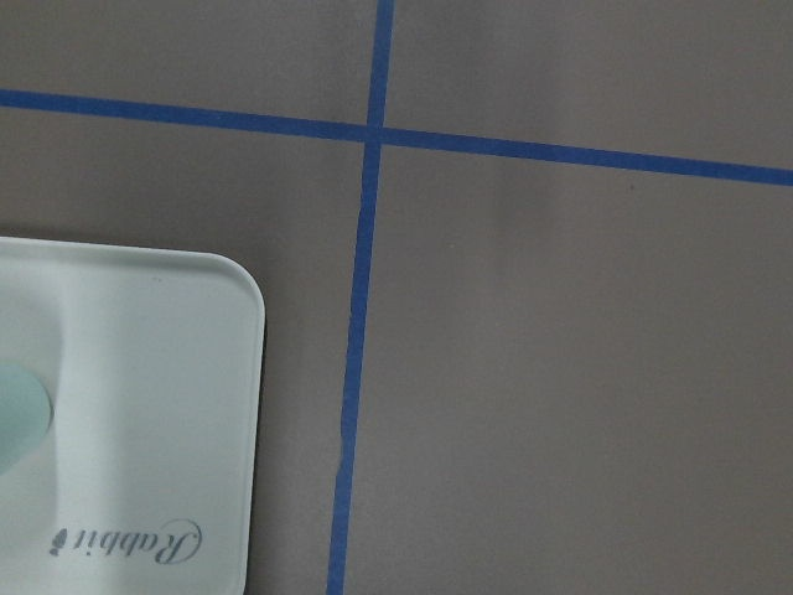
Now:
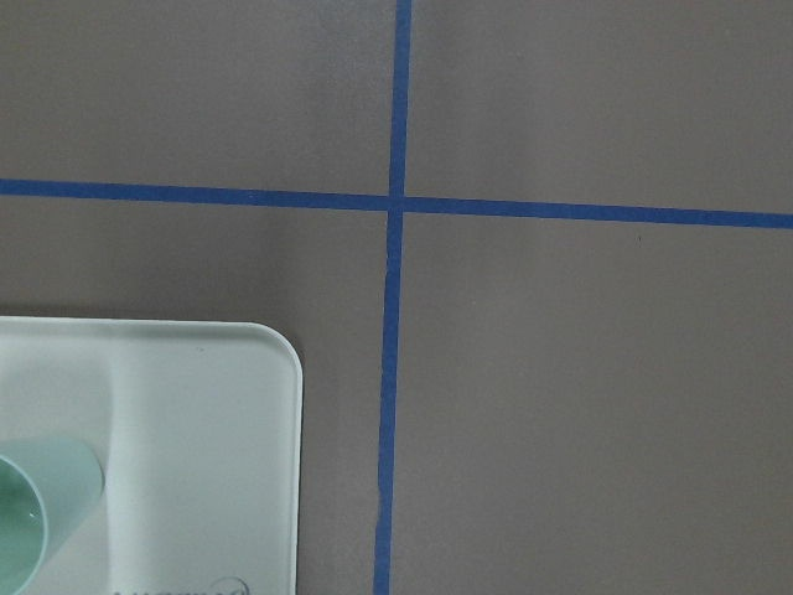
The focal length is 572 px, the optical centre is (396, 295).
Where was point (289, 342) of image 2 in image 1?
[252, 277]
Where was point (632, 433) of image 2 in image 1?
[611, 392]
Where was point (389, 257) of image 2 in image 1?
[364, 192]
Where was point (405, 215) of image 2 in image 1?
[384, 148]
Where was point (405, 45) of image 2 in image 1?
out of view
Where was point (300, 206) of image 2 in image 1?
[271, 132]
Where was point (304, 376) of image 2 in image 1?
[266, 313]
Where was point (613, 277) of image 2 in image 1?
[604, 226]
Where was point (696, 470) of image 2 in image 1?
[677, 435]
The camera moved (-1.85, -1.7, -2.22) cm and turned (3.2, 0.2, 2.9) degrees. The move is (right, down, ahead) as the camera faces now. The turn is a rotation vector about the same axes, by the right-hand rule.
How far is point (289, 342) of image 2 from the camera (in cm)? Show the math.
Match in image 1: (252, 277)
Lens distortion: small
With the camera's turn undone = (252, 277) rotated by (-3.2, -0.2, -2.9) degrees = (250, 316)
Disparity in x = 250 - 289 = -39 px
Pixels from centre = 250 - 396 = -146 px
Depth = (focal length × move right - pixels from centre × move ahead) / disparity = (572 × (-1.85) - (-146) × (-2.22)) / (-39) = (-1058.2 - 324.12) / (-39) = -1382.32 / (-39) = 35.4 cm
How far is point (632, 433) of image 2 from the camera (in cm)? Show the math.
Match in image 1: (611, 392)
Lens distortion: small
With the camera's turn undone = (611, 392) rotated by (-3.2, -0.2, -2.9) degrees = (616, 414)
Disparity in y = 414 - 433 = -19 px
Pixels from centre = 414 - 295 = 119 px
Depth = (focal length × move down - pixels from centre × move ahead) / disparity = (572 × (-1.7) - 119 × (-2.22)) / (-19) = (-972.4 - (-264.18)) / (-19) = -708.22 / (-19) = 37.3 cm
